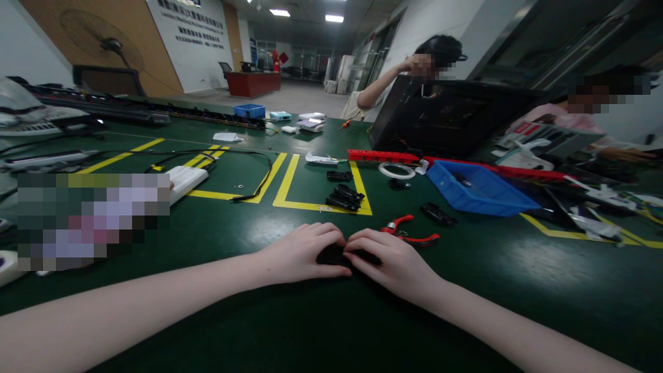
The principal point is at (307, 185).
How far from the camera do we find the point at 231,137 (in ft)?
1.888

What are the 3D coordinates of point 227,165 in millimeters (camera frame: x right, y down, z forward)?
(-210, -69, 435)

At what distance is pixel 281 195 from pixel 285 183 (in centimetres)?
5.3

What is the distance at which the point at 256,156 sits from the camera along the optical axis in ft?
1.587

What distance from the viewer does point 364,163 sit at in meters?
0.523

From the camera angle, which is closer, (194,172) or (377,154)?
(194,172)

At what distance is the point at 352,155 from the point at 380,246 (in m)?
0.363

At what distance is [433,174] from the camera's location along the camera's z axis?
0.462 meters

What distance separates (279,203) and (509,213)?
48.0cm

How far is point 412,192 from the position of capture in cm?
41.4

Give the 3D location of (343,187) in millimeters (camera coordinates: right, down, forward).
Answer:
(81, 5, 381)

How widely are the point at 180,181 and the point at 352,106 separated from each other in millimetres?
1391

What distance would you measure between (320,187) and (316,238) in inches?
7.58

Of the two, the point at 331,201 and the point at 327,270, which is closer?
the point at 327,270

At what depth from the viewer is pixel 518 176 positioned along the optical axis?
502mm

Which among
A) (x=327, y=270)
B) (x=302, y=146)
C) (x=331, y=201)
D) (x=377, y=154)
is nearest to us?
(x=327, y=270)

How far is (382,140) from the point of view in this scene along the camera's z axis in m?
0.596

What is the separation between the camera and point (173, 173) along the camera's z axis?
1.137 feet

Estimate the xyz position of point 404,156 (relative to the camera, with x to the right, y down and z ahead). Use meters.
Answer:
(0.284, -0.116, 0.490)

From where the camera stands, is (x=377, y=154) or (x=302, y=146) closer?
(x=377, y=154)

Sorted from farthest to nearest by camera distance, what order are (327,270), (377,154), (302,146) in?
(302,146)
(377,154)
(327,270)

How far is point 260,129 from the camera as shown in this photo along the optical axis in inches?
27.77

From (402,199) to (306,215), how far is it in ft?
0.766
